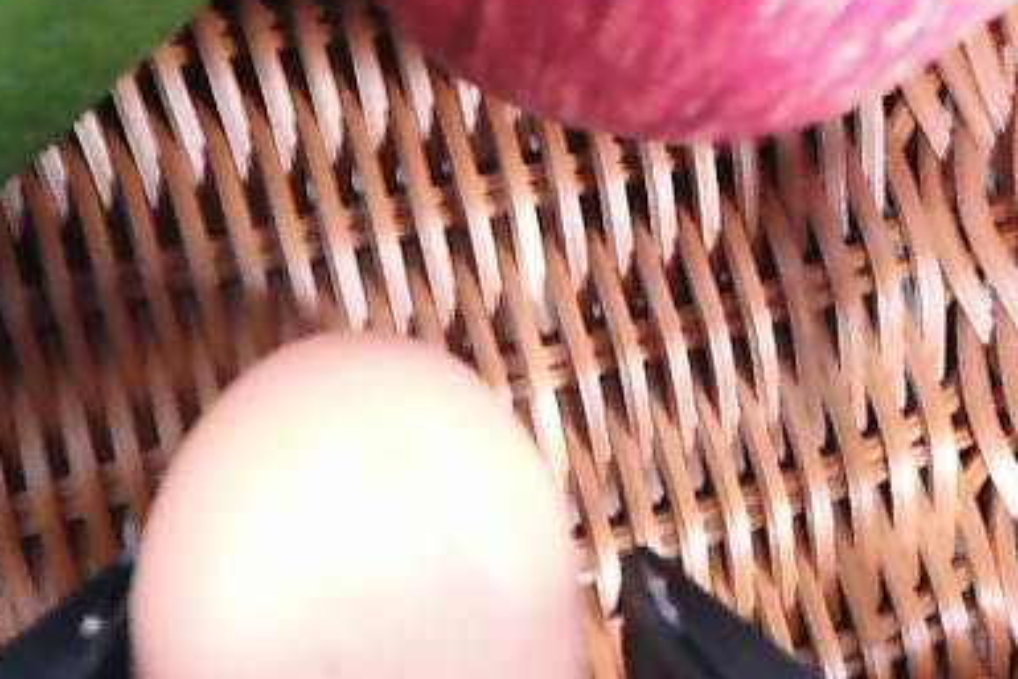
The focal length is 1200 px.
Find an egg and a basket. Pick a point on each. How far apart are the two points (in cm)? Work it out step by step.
Egg: at (358, 664), depth ≈ 9.8 cm
Basket: at (858, 365), depth ≈ 13.9 cm
Difference in the image plane ≈ 6.1 cm
Depth difference = 13.9 - 9.8 = 4.1 cm
Straight-line distance = √(difference in the image plane² + depth difference²) = √(6.1² + 4.1²) = 7.3 cm
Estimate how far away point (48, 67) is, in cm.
9.7
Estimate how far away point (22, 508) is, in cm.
13.6
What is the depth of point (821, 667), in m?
0.141
